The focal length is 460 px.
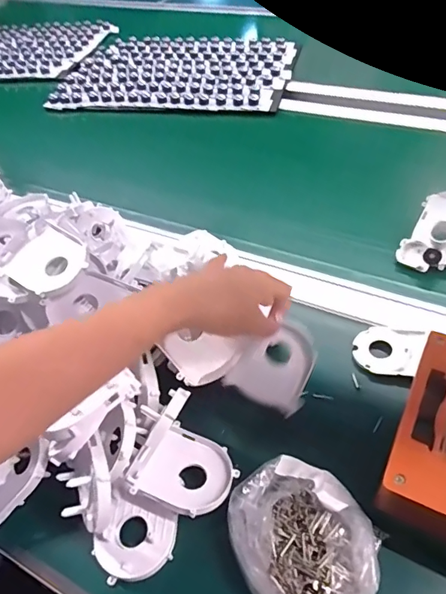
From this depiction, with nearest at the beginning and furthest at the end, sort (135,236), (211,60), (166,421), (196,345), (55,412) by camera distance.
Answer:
(55,412), (166,421), (196,345), (135,236), (211,60)

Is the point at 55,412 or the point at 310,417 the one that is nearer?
the point at 55,412

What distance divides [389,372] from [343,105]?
62.3 cm

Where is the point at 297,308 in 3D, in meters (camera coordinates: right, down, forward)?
(0.082, 0.013, 0.507)

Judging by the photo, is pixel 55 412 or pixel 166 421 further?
pixel 166 421

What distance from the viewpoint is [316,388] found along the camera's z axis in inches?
17.65

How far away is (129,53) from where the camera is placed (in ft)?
3.29

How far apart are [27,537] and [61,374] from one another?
0.588 feet

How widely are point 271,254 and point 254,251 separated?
0.02 meters

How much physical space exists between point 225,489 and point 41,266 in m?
0.26

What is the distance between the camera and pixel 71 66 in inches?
40.02

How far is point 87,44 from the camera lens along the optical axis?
1091mm

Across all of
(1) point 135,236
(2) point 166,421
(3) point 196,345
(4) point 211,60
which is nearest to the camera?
(2) point 166,421

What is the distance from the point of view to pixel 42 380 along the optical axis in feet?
0.96

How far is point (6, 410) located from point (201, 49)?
949 millimetres

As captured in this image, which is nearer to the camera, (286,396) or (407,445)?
(407,445)

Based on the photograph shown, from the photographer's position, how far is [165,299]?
1.103ft

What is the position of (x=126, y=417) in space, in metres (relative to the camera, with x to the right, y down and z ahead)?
(-0.075, 0.093, 0.356)

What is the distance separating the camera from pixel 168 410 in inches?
14.26

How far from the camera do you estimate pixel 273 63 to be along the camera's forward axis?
93.0 cm

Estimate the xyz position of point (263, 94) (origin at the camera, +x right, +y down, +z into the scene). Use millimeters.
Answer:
(74, -371, 840)

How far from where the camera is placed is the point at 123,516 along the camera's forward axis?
0.38 m

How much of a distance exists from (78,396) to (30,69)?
3.143ft
